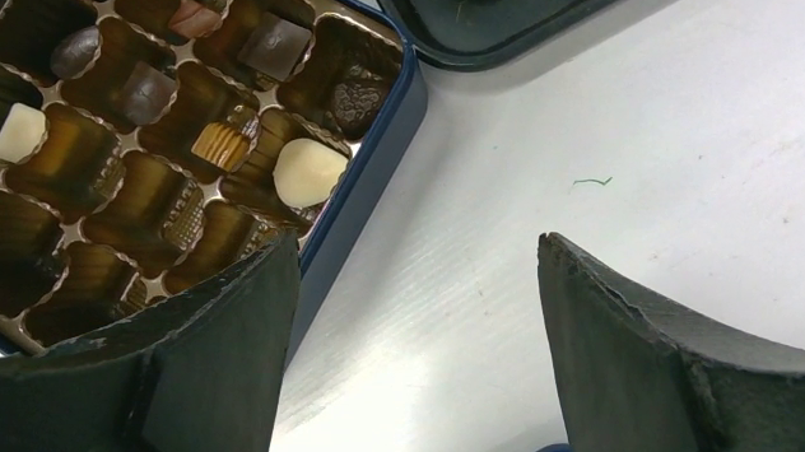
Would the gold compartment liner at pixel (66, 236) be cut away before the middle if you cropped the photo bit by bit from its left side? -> yes
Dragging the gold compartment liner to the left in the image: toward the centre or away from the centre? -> away from the centre
